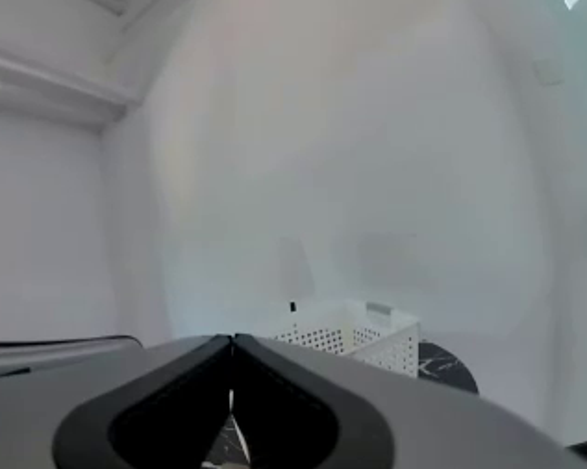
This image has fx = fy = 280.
In this picture, how far from the camera is the spot at (369, 8)? Use a full sentence.
Answer:
From the viewpoint of this photo, the spot at (369, 8) is 908 millimetres away.
camera to the spot at (473, 15) distance pls
Use a full sentence.
Answer:
In camera coordinates, the spot at (473, 15) has a depth of 780 millimetres.
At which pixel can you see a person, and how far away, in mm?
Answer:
This image doesn't seem to have a person in it.
Where in the image do you see the basket, and how far from the camera (in mm)?
Answer:
(350, 332), 694 millimetres
